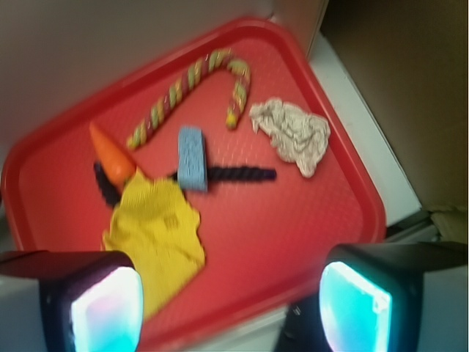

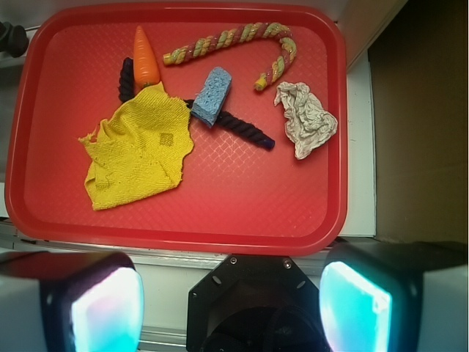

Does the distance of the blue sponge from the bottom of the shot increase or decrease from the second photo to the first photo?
decrease
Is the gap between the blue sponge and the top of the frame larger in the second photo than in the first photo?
no
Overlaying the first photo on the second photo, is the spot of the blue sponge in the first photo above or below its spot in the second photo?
below
